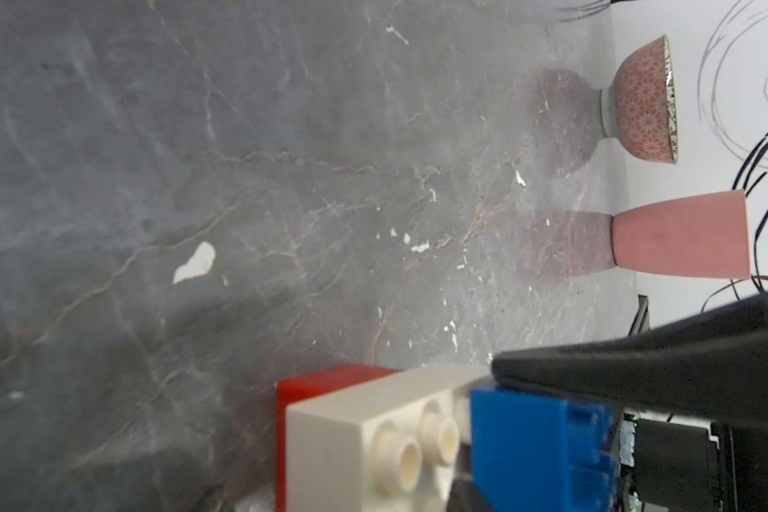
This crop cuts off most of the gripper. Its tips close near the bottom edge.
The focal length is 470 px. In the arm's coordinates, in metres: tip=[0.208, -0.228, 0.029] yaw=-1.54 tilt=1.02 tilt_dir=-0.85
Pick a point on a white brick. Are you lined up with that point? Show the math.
White brick: at (345, 483)
Where the gripper would land if it went straight down: (335, 497)
Offset right in the image ≈ -0.011 m, after correcting for the viewing angle (in raw pixels, the point is right of the landing spot)
Offset up in the image ≈ 0.008 m
Image right, in the arm's axes = (cos(yaw), sin(yaw)) = (cos(-1.54), sin(-1.54)) = (0.031, -1.000)
Image up, in the arm's axes = (-sin(yaw), cos(yaw)) = (1.000, 0.031)
Move = offset right * image right + offset up * image up = -0.011 * (0.031, -1.000) + 0.008 * (1.000, 0.031) = (0.008, 0.011) m
New position = tip + move = (0.208, -0.228) + (0.008, 0.011) = (0.216, -0.217) m
Distance to move = sqrt(0.008^2 + 0.011^2) = 0.014 m
Lined up (within 0.02 m)? 0.014 < 0.02, so yes
